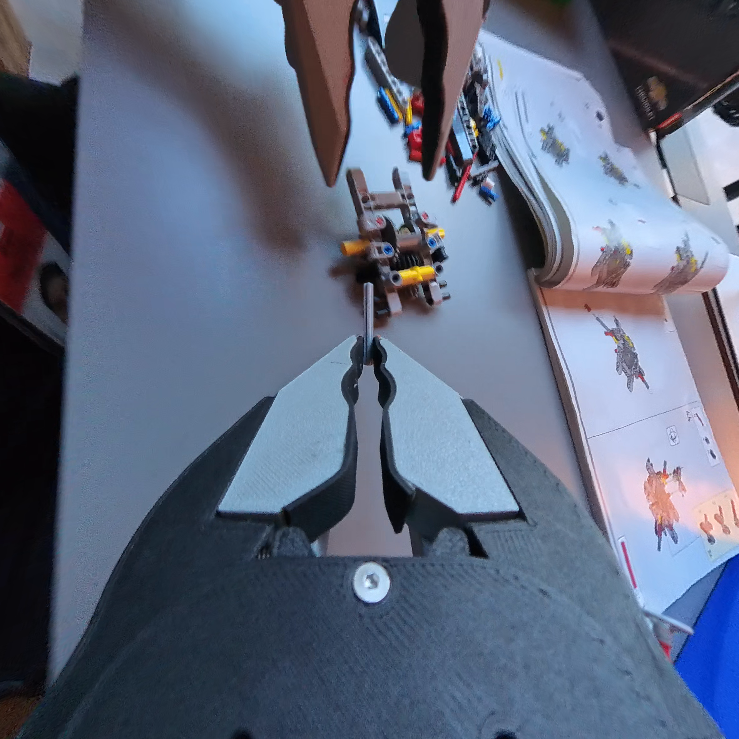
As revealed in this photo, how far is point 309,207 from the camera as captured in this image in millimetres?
186

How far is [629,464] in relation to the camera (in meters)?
0.244

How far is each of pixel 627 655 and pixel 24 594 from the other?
10.48 inches

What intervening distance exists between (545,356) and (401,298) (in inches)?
5.06

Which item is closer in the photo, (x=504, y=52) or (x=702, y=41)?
(x=504, y=52)

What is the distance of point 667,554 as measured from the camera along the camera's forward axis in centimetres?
24.2

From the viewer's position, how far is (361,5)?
0.229 meters

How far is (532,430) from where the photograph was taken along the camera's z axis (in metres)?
0.220

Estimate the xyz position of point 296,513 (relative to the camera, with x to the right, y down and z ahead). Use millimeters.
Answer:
(-15, 30, 64)

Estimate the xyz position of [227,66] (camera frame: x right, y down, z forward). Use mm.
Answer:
(-84, -179, 184)

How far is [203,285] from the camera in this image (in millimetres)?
154

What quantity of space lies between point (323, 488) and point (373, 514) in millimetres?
108

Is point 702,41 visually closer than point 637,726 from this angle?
No

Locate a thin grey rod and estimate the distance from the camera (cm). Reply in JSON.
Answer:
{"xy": [368, 316], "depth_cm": 14.7}

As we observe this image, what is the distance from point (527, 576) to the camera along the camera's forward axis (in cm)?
5.4

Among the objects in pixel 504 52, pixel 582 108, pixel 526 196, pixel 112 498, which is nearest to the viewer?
pixel 112 498

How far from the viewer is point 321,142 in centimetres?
14.2

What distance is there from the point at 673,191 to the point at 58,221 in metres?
0.620
